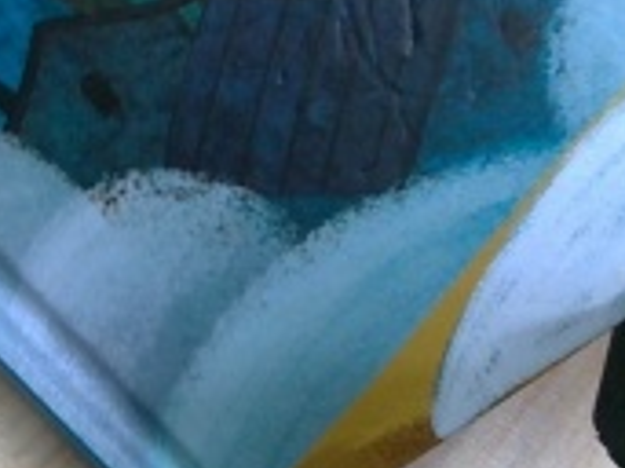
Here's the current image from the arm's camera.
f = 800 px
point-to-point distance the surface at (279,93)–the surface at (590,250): 0.035 metres
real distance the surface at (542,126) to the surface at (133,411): 0.056 metres
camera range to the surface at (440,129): 0.088 metres
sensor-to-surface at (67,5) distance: 0.086 metres
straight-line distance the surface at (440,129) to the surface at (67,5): 0.042 metres
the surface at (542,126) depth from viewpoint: 0.089 metres
